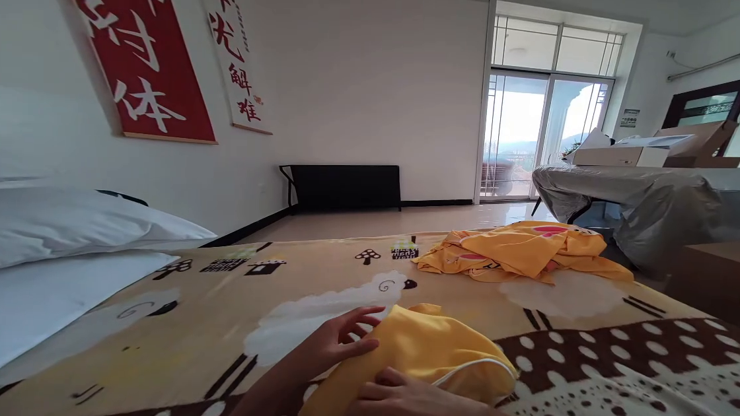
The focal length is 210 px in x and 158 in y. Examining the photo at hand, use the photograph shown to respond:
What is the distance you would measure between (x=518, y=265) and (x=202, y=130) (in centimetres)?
203.2

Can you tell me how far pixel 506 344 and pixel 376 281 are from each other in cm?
37.6

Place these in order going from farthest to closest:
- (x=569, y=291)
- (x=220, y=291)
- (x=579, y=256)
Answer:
(x=220, y=291) > (x=579, y=256) > (x=569, y=291)

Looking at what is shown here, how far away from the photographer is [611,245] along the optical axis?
4.011ft

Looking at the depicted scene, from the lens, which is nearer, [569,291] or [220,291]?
[569,291]

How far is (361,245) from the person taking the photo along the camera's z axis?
36.28 inches

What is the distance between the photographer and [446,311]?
0.469 m

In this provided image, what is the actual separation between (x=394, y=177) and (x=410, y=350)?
7.224ft

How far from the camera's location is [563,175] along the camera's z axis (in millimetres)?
1059

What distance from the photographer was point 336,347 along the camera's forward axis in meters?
0.297

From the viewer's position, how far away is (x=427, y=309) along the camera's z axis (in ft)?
1.398

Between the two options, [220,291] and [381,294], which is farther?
[220,291]

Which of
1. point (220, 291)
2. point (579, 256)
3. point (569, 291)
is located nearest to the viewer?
point (569, 291)

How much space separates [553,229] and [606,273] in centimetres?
21.6

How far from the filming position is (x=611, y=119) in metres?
1.960

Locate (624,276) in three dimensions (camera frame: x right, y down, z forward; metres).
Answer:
(0.706, 0.267, 0.427)

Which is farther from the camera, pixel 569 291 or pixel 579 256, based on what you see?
pixel 579 256

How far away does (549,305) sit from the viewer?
41.2cm

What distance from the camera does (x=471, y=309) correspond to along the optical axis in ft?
1.504

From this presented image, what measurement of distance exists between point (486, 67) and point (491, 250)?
8.379ft

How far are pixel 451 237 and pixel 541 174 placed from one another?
1.174 meters

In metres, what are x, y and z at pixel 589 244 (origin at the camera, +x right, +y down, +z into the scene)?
(0.692, 0.162, 0.518)

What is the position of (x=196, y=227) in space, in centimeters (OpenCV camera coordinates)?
(-61.0, 9.4, 103.3)
